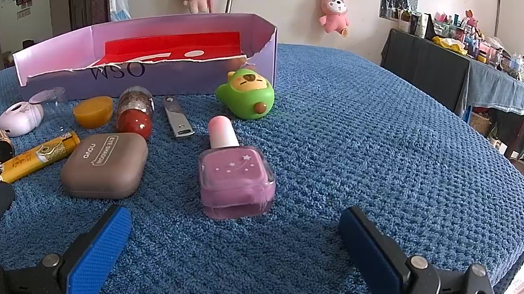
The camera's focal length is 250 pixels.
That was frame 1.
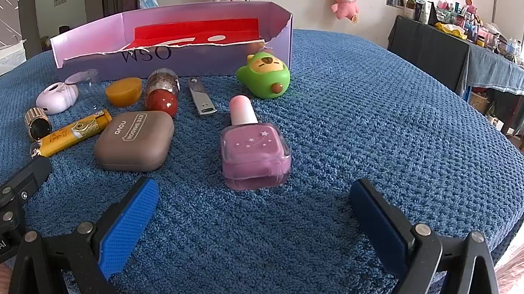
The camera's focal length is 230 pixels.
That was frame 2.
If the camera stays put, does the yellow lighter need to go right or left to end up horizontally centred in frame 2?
Right
